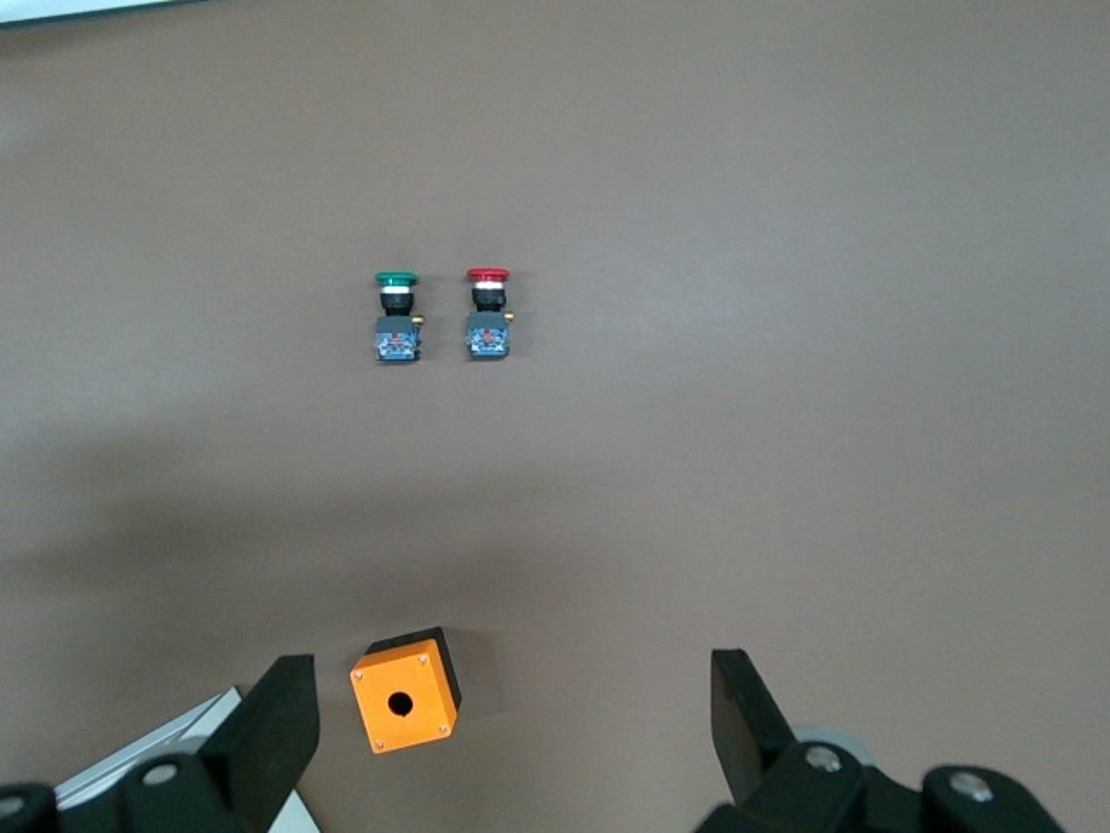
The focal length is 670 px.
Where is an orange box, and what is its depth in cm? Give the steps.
Pixel: (408, 691)
Opposite edges: (392, 646), (419, 743)
Apparent span = √((419 − 392)² + (743 − 646)²) = 101 px
Real span ≈ 8.6 cm
Depth = focal length × real span ÷ apparent span = 670 × 8.6 ÷ 101 = 57.0 cm
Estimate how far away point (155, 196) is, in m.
0.61
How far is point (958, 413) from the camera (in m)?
0.61
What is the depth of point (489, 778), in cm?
65.3
